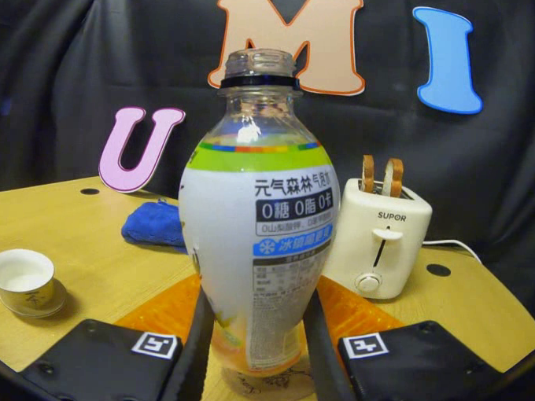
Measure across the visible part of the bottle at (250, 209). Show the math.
True size ≈ 5.7 cm
Endpoints: (179, 191), (333, 231)
Apparent size = √((333 - 179)² + (231 - 191)²) = 159 px
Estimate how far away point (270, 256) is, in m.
0.077
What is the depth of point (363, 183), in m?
0.385
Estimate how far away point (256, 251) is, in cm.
7.6
